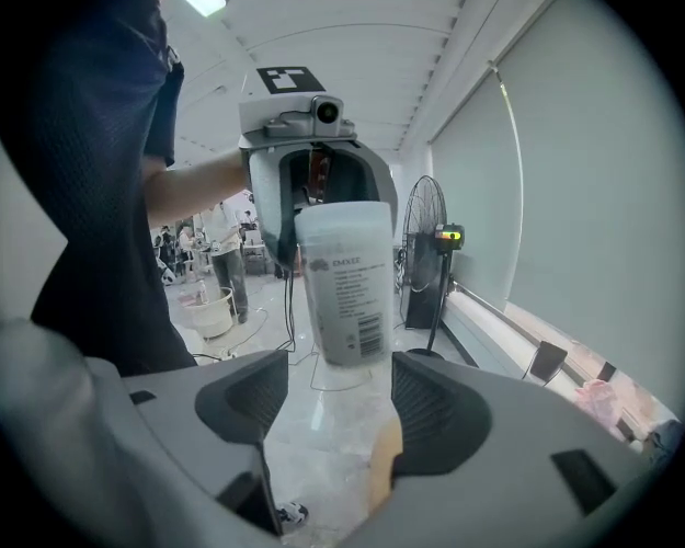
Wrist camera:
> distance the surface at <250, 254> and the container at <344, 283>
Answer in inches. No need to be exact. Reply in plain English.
Going straight from the surface at <250, 254> to the container at <344, 283> covers 162 in.
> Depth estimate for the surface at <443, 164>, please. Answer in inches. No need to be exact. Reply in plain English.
Looking through the camera, the surface at <443, 164> is about 74 in away.
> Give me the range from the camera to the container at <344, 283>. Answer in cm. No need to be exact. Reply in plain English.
Along the camera's viewing axis, the container at <344, 283> is 10 cm out.
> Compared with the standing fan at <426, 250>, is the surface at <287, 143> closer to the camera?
Yes
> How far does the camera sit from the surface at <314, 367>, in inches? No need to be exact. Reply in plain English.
The surface at <314, 367> is at a depth of 50 in.
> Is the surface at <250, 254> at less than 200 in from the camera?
Yes
